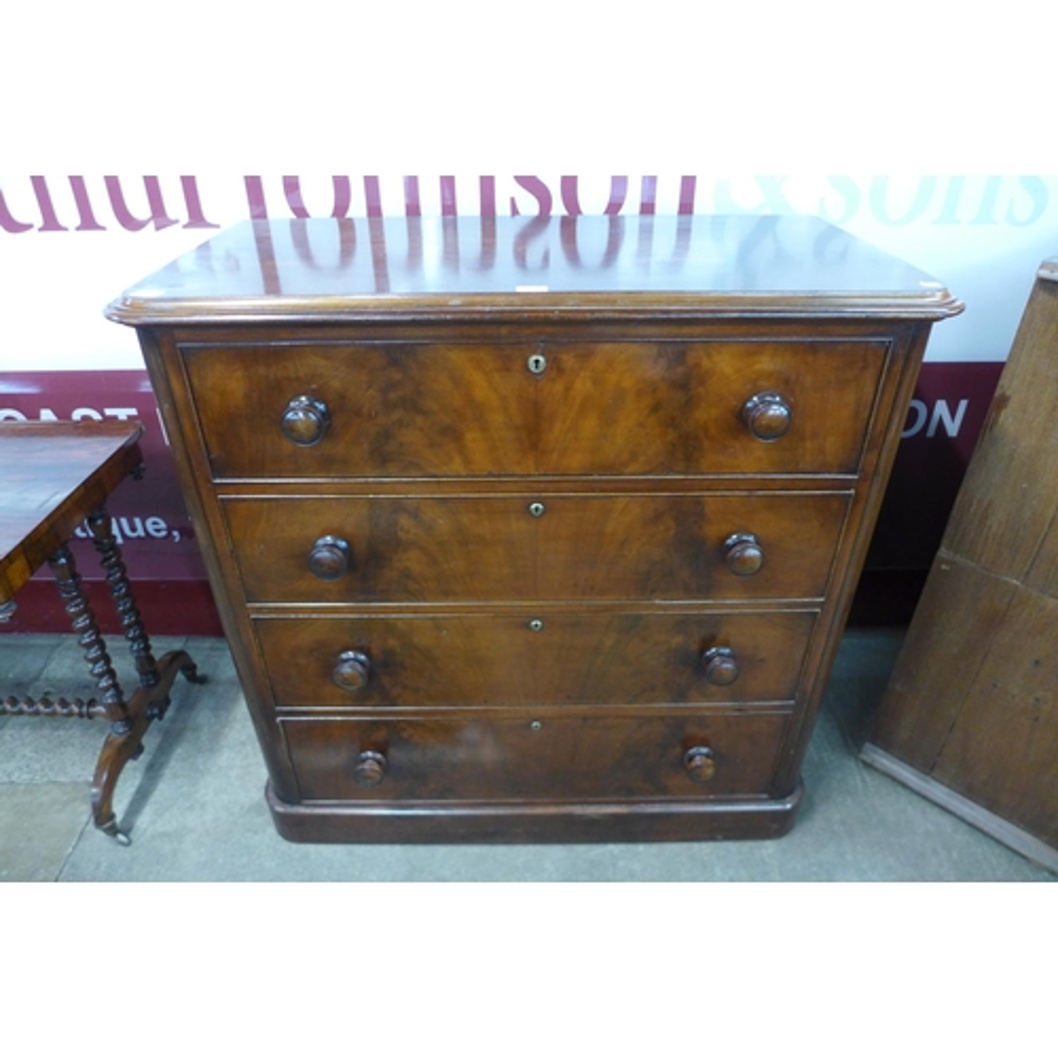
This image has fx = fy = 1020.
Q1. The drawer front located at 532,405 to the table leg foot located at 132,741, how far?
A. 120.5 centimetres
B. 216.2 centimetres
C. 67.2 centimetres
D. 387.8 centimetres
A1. A

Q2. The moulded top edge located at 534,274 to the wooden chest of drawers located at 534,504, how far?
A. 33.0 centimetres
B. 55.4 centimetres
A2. A

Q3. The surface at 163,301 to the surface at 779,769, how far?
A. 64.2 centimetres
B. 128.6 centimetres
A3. B

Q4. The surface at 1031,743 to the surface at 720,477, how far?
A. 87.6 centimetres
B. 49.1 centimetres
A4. A

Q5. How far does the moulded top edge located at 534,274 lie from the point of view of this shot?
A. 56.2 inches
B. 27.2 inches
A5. A

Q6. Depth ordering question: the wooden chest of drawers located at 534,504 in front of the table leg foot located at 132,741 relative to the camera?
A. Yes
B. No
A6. A

